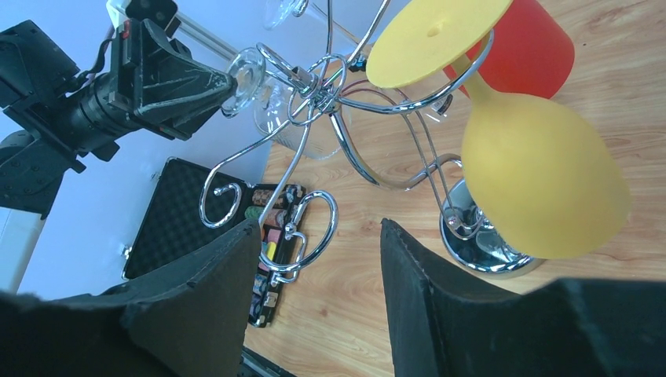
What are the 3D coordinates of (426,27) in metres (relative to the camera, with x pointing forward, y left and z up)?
(0.154, -0.045, 0.073)

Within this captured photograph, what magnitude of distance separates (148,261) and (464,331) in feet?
2.792

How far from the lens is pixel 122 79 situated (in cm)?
29.0

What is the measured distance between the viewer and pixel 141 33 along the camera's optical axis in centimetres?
30.4

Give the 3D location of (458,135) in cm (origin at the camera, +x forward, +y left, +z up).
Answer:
(51.9, -19.9, 7.9)

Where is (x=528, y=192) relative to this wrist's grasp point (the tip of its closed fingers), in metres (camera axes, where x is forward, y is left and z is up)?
(0.037, -0.117, 0.015)

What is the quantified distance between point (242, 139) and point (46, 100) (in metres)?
0.654

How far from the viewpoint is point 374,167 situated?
0.627m

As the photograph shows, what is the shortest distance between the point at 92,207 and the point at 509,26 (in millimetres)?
829

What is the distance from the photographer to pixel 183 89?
0.289 metres

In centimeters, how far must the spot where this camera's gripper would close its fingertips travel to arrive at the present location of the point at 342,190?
52.1

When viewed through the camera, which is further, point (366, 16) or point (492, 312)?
point (366, 16)

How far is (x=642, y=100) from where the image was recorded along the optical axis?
36.4 cm

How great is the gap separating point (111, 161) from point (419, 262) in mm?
846

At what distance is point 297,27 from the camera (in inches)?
31.49

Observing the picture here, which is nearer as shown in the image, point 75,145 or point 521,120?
point 521,120

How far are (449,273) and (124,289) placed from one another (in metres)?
0.077

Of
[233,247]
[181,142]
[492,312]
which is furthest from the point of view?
[181,142]

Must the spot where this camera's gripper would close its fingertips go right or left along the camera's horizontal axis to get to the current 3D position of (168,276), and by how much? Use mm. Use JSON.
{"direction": "left", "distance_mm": 35}

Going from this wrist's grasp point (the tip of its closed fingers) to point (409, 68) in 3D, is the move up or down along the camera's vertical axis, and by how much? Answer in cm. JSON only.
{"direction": "up", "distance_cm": 6.8}

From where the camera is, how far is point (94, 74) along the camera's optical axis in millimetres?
327

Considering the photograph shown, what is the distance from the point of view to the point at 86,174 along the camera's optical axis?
0.725 metres

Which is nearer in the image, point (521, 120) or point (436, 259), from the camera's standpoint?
point (436, 259)

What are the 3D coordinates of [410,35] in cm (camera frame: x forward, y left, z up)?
(16.0, -3.9, 7.2)

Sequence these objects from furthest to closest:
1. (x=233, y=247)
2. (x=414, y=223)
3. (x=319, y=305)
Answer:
(x=319, y=305) → (x=414, y=223) → (x=233, y=247)

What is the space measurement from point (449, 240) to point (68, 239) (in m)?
0.754

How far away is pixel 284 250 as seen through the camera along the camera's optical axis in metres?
0.696
